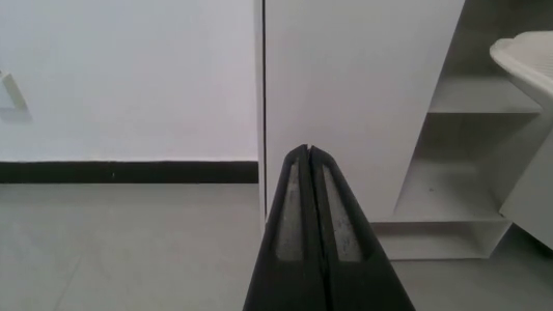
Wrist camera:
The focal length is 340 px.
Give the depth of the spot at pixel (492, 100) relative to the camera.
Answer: 45.5 centimetres
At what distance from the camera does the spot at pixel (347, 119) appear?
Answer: 38.5 centimetres
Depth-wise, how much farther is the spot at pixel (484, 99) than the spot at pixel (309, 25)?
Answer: 13.6 centimetres
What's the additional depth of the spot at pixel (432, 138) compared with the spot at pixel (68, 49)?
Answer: 9.5 centimetres
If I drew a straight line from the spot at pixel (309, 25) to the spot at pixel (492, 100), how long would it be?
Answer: 29.8 centimetres
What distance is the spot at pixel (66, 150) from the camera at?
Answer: 62.5 centimetres
